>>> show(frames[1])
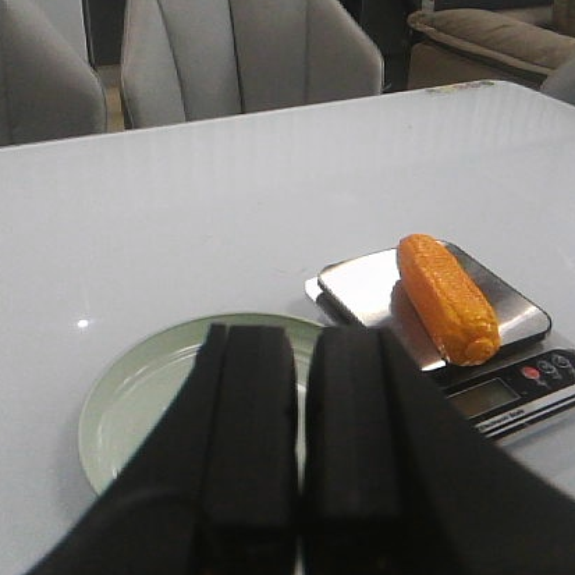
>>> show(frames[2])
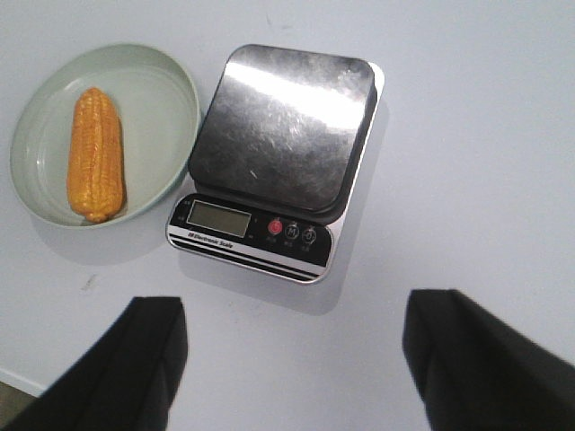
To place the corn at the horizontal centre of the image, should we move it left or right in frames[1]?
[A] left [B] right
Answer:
[A]
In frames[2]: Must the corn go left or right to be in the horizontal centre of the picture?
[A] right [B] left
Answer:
[A]
